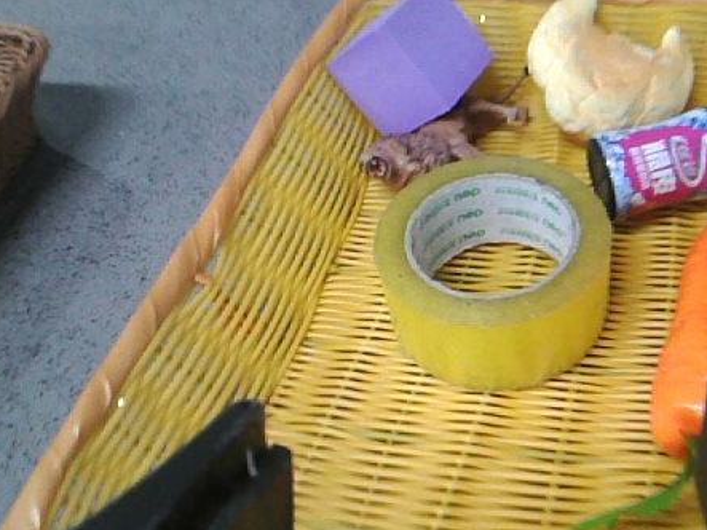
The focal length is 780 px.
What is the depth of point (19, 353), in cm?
41.7
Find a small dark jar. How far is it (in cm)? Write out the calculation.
Pixel: (677, 162)
Opposite edges: (666, 121), (684, 202)
Size in the image = sqrt((684 - 666)^2 + (202 - 121)^2) = 83 px
Physical size: about 4.3 cm
Depth = focal length * physical size / size in the image = 780 * 4.3 / 83 = 40.4 cm
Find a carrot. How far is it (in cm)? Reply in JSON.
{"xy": [701, 326], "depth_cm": 33.6}
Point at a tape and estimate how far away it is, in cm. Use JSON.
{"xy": [493, 272], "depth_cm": 41.8}
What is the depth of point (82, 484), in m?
0.29
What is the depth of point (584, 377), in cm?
36.8
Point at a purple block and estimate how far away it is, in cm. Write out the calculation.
Pixel: (415, 53)
Opposite edges: (359, 109), (468, 18)
Size in the image = sqrt((468 - 359)^2 + (109 - 18)^2) = 142 px
Physical size: about 8.3 cm
Depth = focal length * physical size / size in the image = 780 * 8.3 / 142 = 45.6 cm
